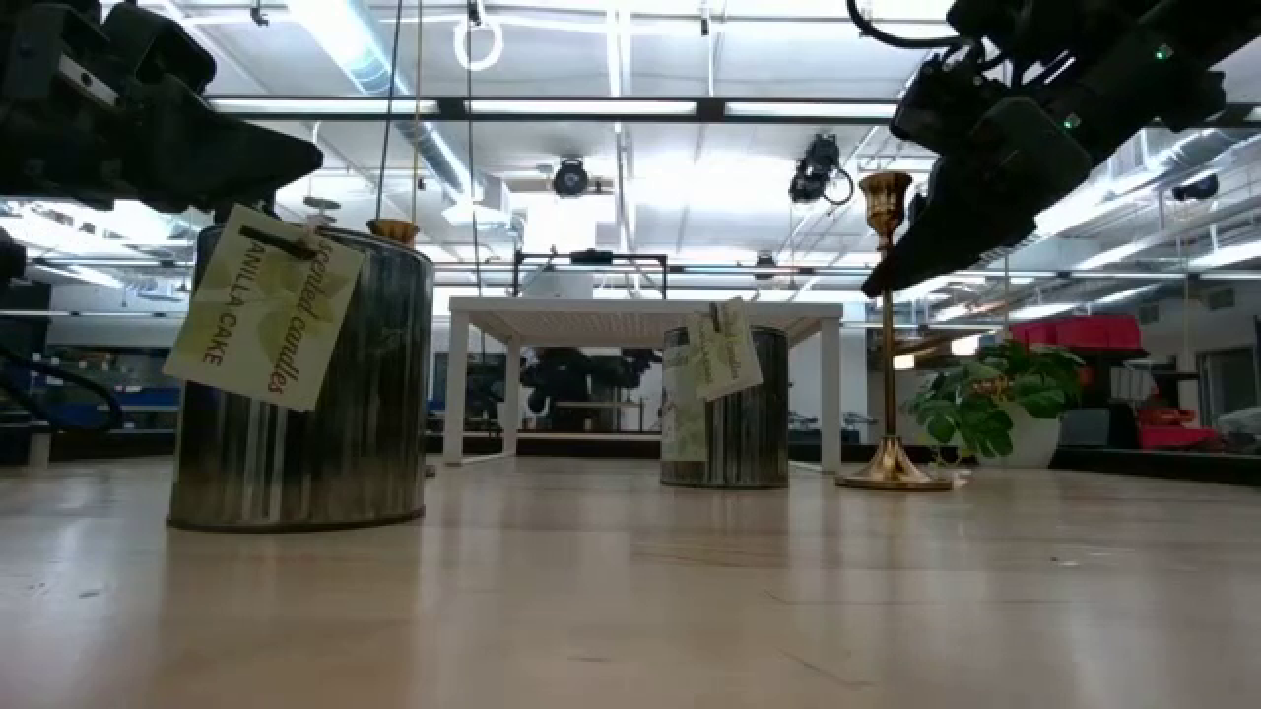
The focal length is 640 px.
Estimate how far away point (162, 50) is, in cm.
38.1
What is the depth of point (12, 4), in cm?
36.8
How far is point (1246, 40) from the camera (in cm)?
36.3
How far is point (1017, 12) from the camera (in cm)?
37.7
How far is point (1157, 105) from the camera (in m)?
0.364
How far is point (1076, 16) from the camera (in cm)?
36.3
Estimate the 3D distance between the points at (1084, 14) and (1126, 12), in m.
0.032
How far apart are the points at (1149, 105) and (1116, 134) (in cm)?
2.3
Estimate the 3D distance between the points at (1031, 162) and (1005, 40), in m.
0.137
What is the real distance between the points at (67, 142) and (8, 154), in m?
0.090
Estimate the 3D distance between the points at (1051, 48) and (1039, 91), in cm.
3.6
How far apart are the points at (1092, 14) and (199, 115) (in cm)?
51.4
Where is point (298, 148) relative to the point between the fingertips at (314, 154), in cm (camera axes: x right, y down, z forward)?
-0.5, -0.1, -0.9
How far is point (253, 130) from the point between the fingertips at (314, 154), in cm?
3.3
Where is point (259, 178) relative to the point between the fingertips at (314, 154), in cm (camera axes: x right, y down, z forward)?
-3.5, 1.3, 0.4
